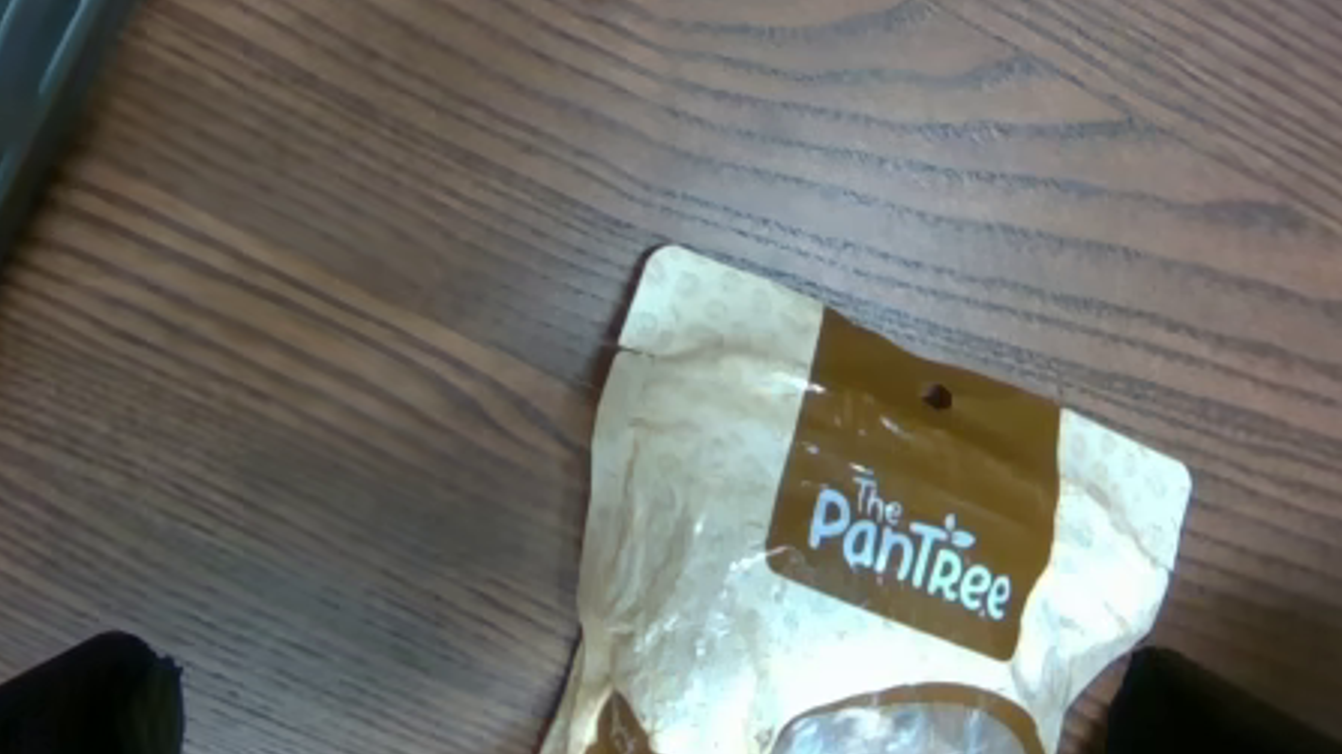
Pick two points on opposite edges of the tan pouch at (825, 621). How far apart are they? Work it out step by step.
True size ≈ 12.4 cm
Opposite edges: (584, 565), (1084, 683)
Size in pixels = √((1084 − 584)² + (683 − 565)²) = 514 px
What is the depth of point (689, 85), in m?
0.233
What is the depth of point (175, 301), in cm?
22.6
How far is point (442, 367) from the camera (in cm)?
23.3
